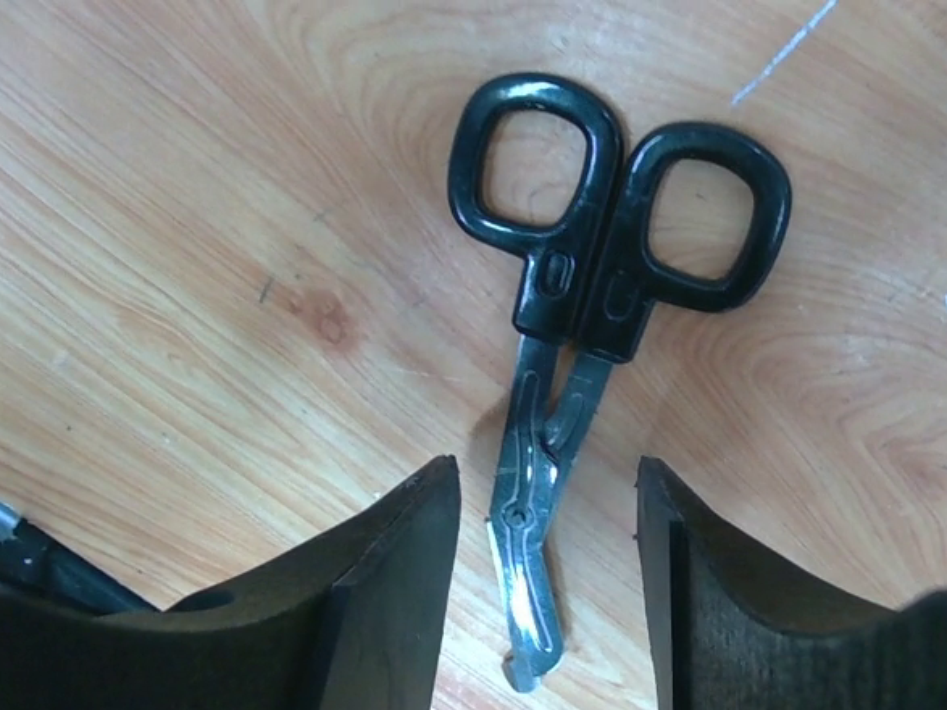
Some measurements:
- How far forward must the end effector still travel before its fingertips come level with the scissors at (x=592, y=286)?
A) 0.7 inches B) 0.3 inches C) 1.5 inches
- A) 0.7 inches
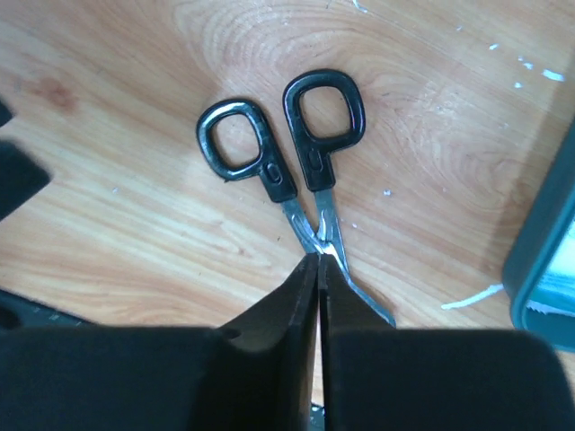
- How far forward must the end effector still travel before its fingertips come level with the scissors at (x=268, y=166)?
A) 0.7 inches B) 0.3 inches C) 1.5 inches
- C) 1.5 inches
